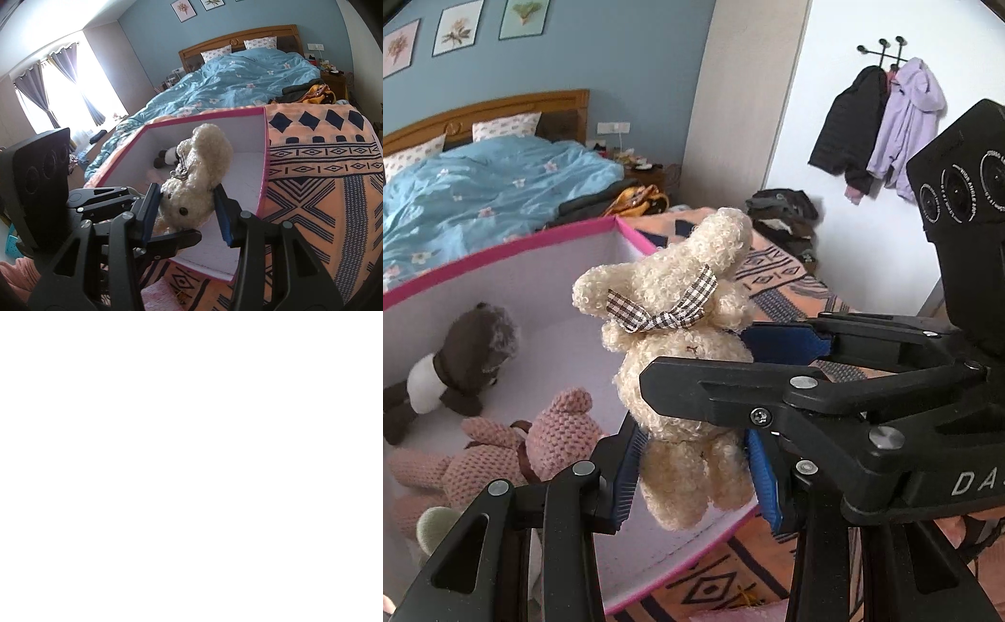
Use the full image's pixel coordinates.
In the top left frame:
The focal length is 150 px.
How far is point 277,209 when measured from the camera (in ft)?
0.588

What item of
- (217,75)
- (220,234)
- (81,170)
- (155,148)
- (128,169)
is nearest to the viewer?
(220,234)

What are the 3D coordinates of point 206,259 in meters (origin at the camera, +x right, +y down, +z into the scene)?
(0.030, 0.158, 0.170)

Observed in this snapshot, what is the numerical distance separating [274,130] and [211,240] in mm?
269

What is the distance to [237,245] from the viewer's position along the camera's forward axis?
0.064 metres

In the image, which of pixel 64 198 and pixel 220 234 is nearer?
pixel 64 198

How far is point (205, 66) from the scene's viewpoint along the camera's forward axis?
63.06 inches

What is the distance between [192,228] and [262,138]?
0.211m

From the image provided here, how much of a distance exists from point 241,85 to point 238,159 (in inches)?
29.25

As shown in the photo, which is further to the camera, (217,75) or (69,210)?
(217,75)

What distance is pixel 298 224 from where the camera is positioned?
0.143m

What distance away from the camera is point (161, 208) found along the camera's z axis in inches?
4.41

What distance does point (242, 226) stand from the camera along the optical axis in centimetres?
6.9

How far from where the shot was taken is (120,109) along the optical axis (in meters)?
2.382

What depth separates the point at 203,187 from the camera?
105 mm

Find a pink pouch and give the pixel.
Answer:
(160,296)

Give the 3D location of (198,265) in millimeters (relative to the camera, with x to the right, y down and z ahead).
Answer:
(19, 168, 167)

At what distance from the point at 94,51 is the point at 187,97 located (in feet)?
6.854
